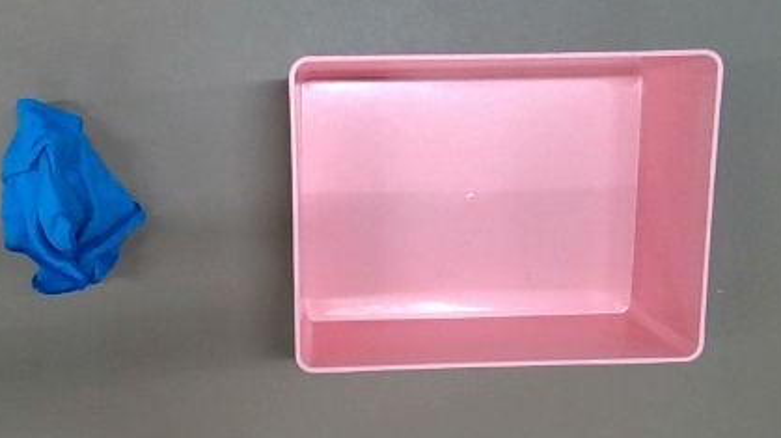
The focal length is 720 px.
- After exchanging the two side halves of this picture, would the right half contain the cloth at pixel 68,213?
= yes
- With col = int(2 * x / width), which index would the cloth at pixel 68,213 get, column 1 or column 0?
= column 0
